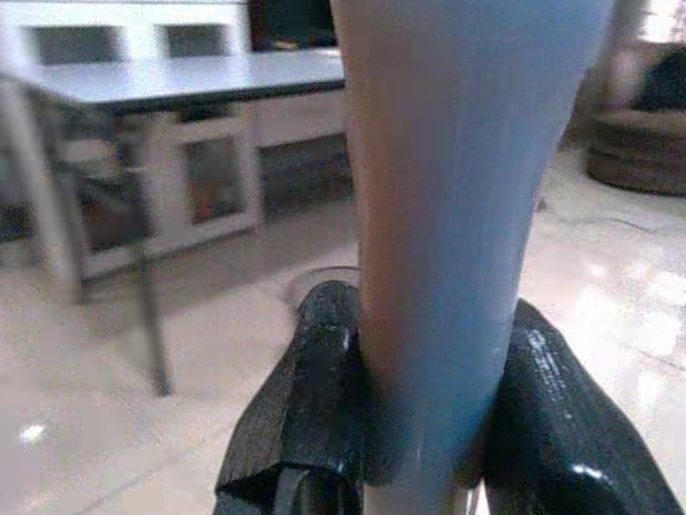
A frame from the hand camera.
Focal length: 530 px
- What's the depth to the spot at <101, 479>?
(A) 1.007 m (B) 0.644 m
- A
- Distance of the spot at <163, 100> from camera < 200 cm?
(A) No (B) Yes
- B
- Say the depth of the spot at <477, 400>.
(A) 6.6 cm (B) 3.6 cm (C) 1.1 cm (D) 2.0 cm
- A
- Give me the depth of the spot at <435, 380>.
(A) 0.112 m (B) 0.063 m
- B
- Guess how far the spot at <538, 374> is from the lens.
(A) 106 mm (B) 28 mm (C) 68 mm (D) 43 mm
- C
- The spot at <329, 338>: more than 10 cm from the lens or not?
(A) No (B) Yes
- A
